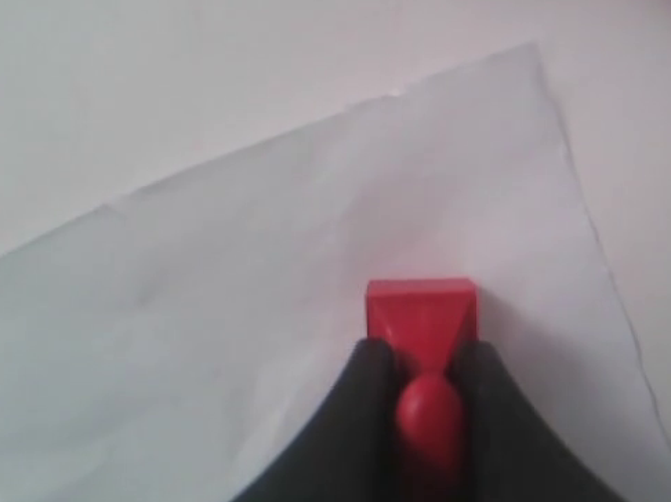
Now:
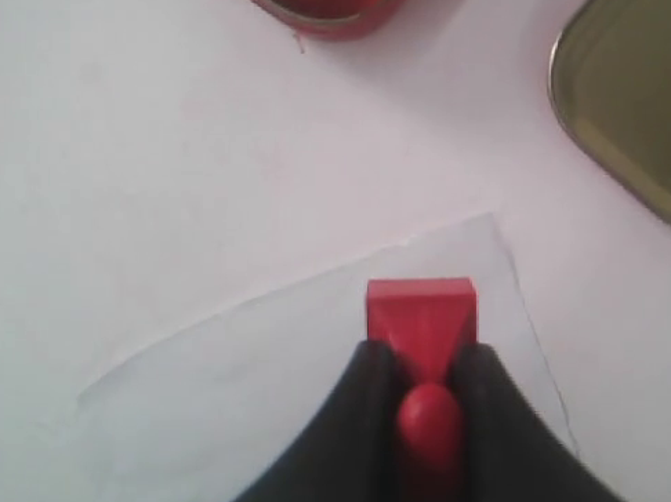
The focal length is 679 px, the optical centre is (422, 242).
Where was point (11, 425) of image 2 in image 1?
out of view
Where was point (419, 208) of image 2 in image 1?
[420, 38]
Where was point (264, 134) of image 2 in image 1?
out of view
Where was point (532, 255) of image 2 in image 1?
[594, 112]
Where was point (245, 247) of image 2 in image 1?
[151, 98]
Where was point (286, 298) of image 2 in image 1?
[218, 178]
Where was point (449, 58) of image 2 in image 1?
out of view
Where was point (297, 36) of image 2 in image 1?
out of view
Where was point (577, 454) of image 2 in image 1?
[653, 407]
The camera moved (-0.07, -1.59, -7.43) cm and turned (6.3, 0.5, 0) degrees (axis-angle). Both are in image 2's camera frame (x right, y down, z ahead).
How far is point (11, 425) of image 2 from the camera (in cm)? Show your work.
Same point in image 1: out of view, so can't triangulate
Depth ~ 21.4 cm
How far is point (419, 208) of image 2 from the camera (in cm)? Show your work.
Same point in image 1: (420, 38)
Lens distortion: small
With the camera's turn undone = (420, 38) rotated by (-6.3, -0.5, 0) degrees = (414, 117)
Disparity in y = 117 - 208 = -91 px
Pixels from centre = 117 - 242 = -125 px
Depth = (focal length * move down - pixels from centre * move ahead) / disparity = (679 * (-1.59) - (-125) * (-7.43)) / (-91) = (-1079.61 - 928.75) / (-91) = -2008.36 / (-91) = 22.1 cm
